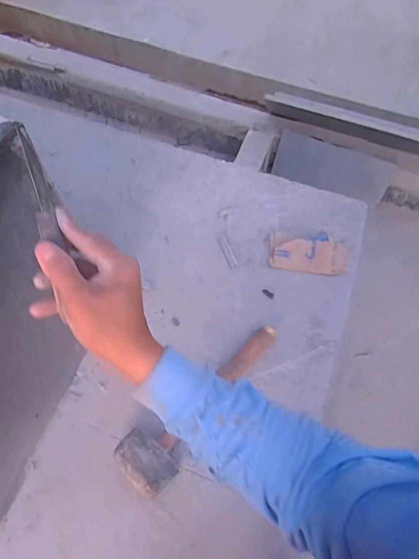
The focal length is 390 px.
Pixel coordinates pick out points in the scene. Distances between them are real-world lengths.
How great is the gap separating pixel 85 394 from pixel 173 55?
80.97 inches

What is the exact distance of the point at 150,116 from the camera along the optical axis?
6.154 feet

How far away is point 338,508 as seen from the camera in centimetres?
31.2

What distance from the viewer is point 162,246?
0.807 metres

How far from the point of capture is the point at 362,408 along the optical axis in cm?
141.9

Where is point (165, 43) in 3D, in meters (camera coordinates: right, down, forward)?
(-0.242, -1.306, 2.122)

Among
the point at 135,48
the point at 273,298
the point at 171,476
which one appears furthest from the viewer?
the point at 135,48

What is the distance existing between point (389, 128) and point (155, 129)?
1.064m

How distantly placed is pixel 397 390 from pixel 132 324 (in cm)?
143.5

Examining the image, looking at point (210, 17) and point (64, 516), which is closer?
point (64, 516)

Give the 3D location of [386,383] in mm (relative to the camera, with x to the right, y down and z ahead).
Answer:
(677, 397, 1483)

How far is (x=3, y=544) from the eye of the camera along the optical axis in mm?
578

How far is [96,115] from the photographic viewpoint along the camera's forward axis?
78.77 inches

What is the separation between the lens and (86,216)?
2.732 ft

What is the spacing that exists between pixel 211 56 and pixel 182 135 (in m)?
0.556

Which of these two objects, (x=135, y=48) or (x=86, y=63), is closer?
(x=86, y=63)

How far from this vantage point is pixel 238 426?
13.54 inches

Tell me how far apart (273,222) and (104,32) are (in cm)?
199.5

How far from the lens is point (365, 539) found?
28.1 centimetres

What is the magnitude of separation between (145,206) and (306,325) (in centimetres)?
43.0

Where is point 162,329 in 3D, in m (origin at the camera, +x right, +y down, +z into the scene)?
(-0.089, 0.094, 0.736)

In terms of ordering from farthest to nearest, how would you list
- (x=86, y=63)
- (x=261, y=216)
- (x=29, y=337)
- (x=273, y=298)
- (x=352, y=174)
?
(x=86, y=63) → (x=352, y=174) → (x=261, y=216) → (x=273, y=298) → (x=29, y=337)

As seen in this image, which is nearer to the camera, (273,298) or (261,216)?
(273,298)
